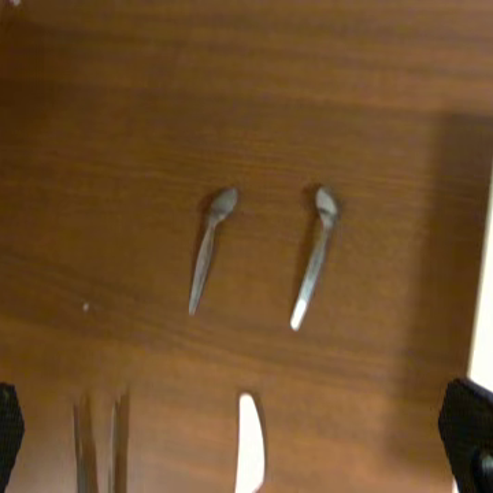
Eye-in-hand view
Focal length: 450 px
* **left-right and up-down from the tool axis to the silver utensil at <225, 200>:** 10 millimeters to the left / 85 millimeters down
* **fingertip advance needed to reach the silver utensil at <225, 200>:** 358 millimeters
